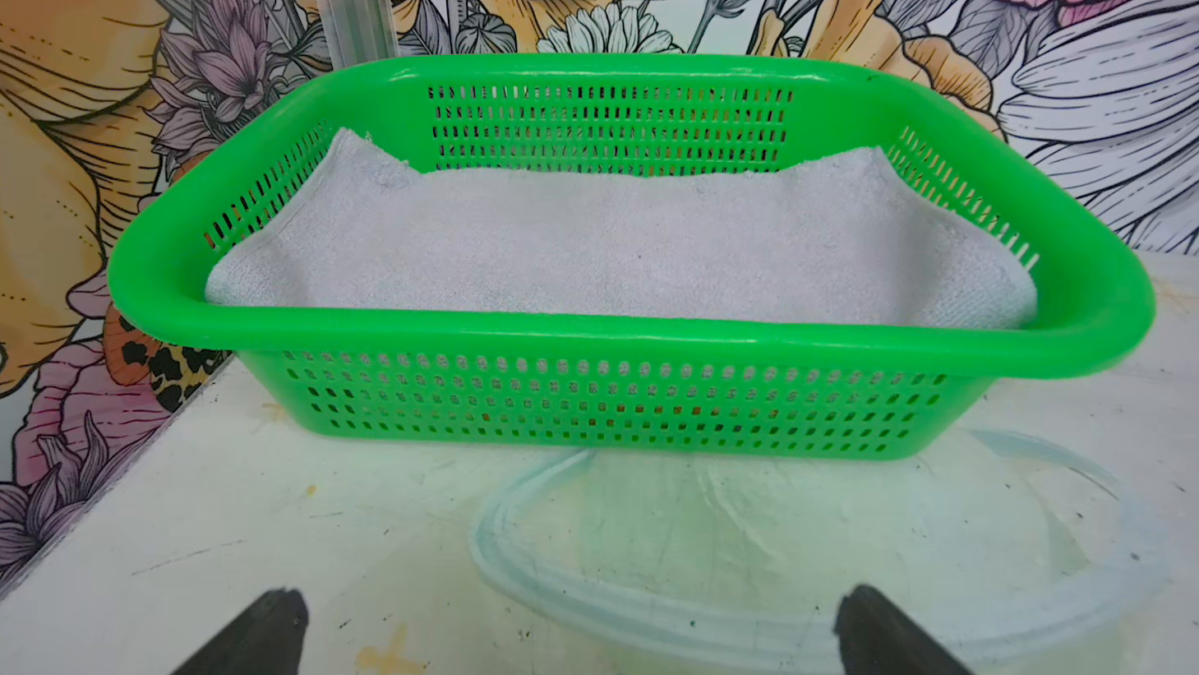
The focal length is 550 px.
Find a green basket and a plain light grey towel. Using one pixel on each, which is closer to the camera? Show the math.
Green basket: at (719, 386), depth ≈ 20.3 cm
Plain light grey towel: at (818, 242), depth ≈ 29.1 cm
Depths: 20.3 < 29.1
Answer: green basket
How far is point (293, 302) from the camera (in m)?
0.242
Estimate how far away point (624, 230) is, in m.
0.313
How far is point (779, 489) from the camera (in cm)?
23.9
